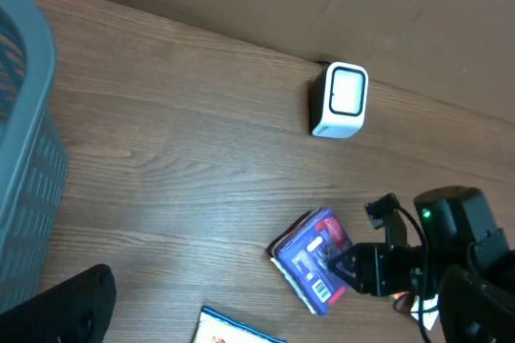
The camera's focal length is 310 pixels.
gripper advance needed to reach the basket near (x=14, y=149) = 116 millimeters
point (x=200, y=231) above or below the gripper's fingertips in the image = above
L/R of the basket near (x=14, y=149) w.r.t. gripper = left
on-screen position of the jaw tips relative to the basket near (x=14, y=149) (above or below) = below
